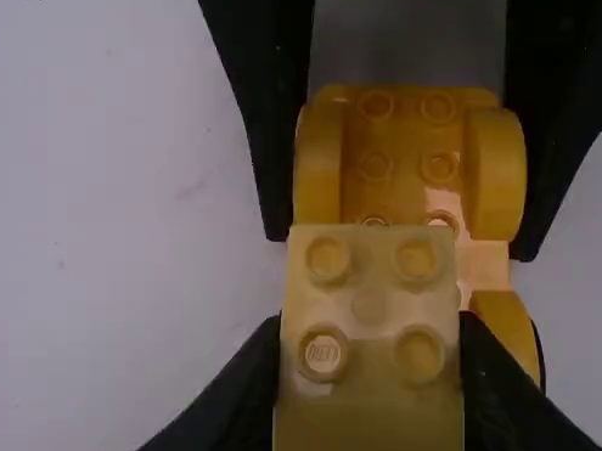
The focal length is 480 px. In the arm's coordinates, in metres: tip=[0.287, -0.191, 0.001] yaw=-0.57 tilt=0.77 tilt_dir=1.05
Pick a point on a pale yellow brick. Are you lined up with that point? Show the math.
Pale yellow brick: pixel (371, 299)
Spot straight below the gripper: (371, 340)
Gap right in the image ≈ 0.000 m
Gap up in the image ≈ 0.007 m
Image right, in the arm's axes = (cos(yaw), sin(yaw)) = (cos(-0.57), sin(-0.57)) = (0.842, -0.540)
Image up, in the arm's axes = (-sin(yaw), cos(yaw)) = (0.540, 0.842)
Move = gap right × image right + gap up × image up = 0.000 × (0.842, -0.540) + 0.007 × (0.540, 0.842) = (0.004, 0.006) m
Target = tip + move = (0.287, -0.191) + (0.004, 0.006) = (0.291, -0.185) m
Length of the move = √(0.004² + 0.006²) = 0.007 m
Lined up (within 0.02 m)? 0.007 < 0.02, so yes
